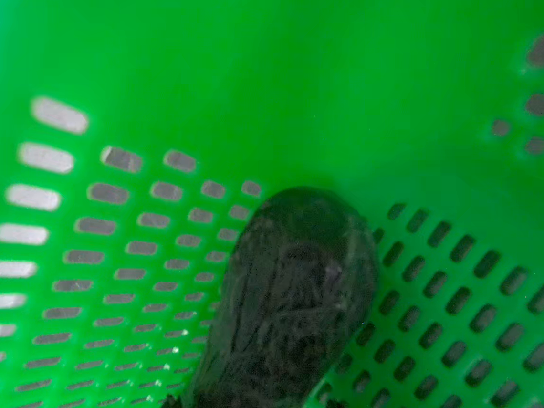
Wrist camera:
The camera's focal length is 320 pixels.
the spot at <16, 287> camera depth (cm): 6.1
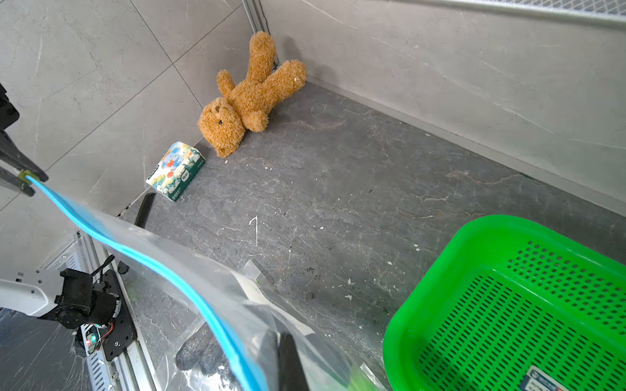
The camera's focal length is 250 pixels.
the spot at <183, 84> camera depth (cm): 70.7
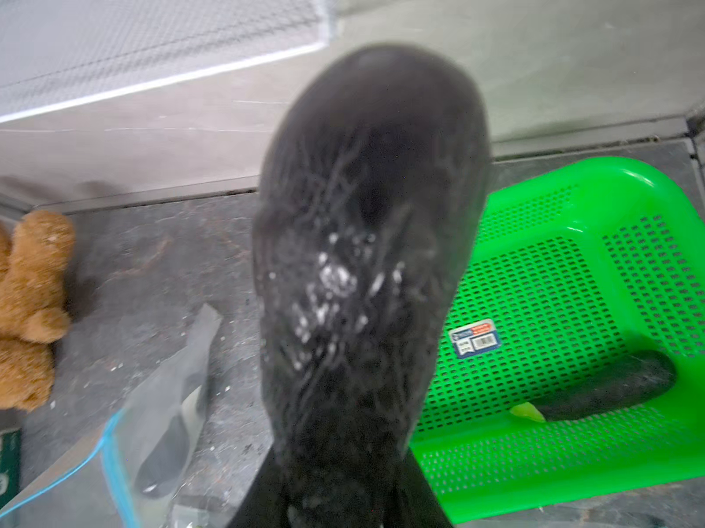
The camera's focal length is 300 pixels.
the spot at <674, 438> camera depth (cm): 27.7
